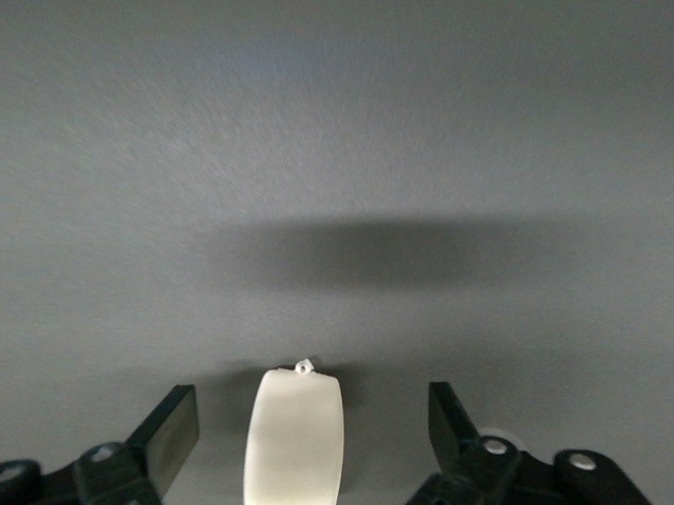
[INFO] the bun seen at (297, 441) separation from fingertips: 0.016 m.
